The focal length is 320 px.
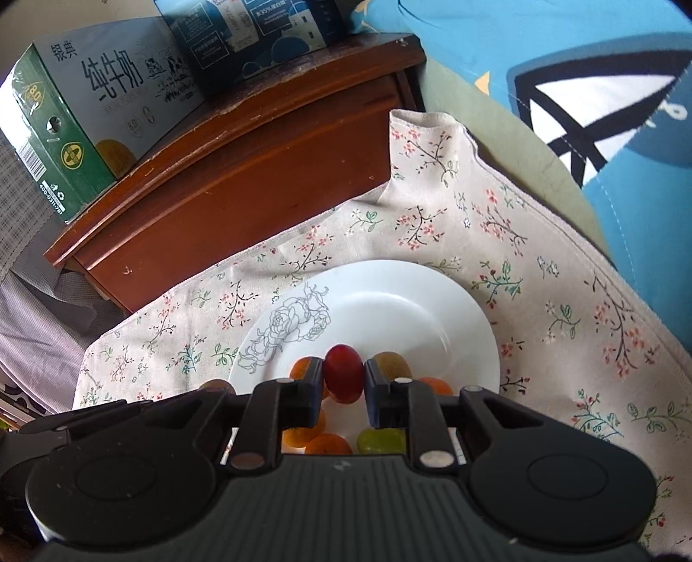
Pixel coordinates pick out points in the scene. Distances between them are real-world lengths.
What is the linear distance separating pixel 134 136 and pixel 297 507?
1.288 feet

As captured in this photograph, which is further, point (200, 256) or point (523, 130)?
point (200, 256)

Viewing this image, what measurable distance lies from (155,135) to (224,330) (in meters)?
0.261

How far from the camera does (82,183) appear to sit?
0.243 meters

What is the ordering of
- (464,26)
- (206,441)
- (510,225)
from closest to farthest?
(206,441), (464,26), (510,225)

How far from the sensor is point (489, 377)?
0.593 ft

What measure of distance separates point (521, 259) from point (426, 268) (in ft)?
0.254

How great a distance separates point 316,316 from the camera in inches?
10.88

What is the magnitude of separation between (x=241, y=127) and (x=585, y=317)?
0.297 metres

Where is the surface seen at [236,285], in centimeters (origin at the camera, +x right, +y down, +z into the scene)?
(-11.3, -0.7, 33.4)

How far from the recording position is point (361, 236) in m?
0.317

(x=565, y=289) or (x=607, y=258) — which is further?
(x=565, y=289)

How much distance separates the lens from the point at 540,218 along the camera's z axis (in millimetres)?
151

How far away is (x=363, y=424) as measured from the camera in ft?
0.665

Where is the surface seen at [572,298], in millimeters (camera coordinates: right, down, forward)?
(135, 4, 153)

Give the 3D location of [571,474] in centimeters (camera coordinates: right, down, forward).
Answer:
(4.5, 3.6, 4.3)

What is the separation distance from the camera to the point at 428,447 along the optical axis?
62mm

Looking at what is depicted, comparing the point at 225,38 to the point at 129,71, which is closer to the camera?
the point at 129,71

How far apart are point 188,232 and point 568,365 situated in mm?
377

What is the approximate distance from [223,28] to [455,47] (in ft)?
1.293

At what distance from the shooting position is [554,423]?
0.061m

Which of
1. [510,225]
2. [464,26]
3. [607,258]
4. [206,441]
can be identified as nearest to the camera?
[206,441]

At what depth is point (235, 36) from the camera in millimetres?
355
